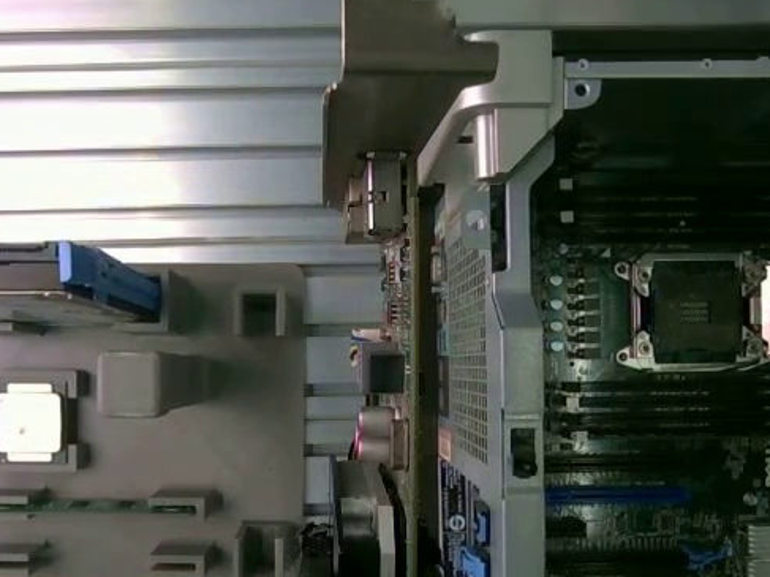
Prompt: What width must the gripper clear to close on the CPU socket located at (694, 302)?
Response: 3.2 in

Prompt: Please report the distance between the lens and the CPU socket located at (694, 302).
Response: 15.4 in

